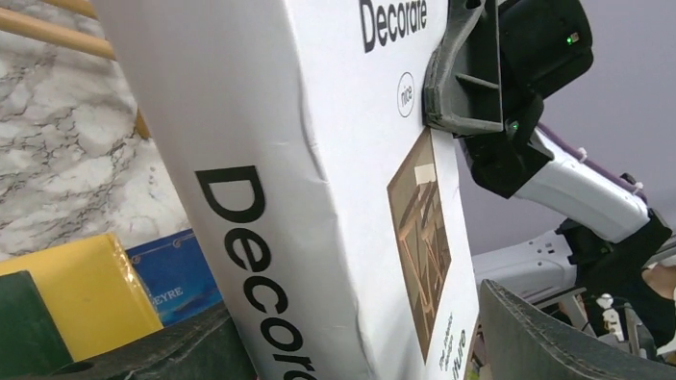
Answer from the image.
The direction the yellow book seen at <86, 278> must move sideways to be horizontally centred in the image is right.
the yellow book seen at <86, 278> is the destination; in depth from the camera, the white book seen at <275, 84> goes farther
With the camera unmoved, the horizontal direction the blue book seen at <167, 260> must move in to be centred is right.
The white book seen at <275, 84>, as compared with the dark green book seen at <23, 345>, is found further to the right in the image.
